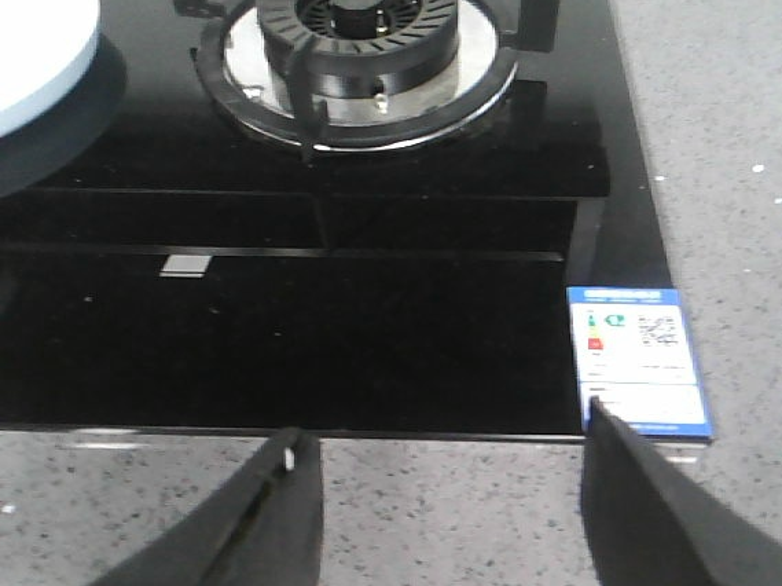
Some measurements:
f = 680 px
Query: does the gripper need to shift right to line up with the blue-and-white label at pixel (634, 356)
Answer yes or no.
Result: yes
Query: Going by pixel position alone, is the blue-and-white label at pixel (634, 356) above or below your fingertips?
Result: above
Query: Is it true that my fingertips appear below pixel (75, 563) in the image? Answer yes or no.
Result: no
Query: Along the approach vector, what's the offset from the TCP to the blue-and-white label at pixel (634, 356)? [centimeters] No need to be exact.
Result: 14
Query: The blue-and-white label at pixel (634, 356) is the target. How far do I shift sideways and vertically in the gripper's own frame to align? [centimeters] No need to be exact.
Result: right by 7; down by 5
